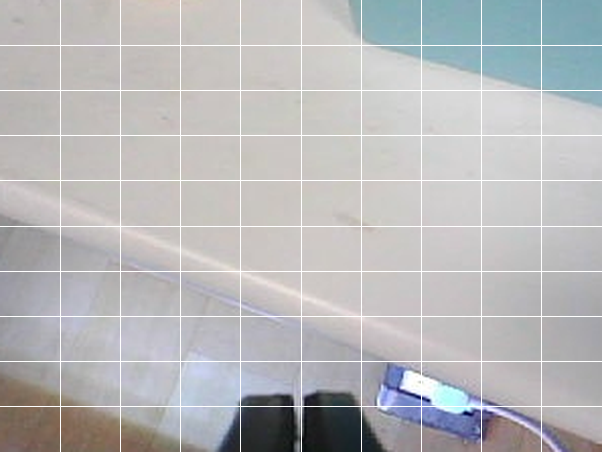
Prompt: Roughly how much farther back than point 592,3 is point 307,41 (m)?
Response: Point 307,41 is 0.086 m farther back.

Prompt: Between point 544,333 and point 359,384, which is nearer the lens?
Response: Point 544,333 sits closer.

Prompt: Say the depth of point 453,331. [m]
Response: 0.328 m.

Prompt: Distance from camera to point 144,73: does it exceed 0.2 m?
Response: yes

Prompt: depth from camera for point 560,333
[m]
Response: Its depth is about 0.325 m.

